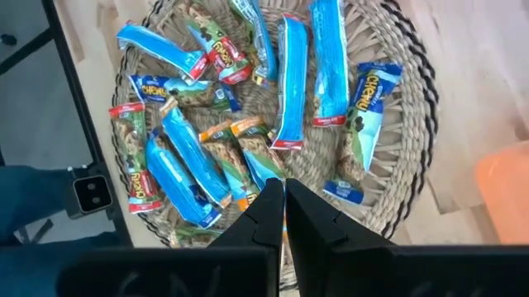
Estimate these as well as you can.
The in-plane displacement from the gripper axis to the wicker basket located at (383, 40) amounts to 0.10 m right and 0.06 m up.
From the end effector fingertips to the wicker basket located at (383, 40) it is 0.21 m.
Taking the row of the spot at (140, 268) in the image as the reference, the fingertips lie above it.
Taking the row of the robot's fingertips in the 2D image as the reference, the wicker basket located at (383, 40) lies above it.
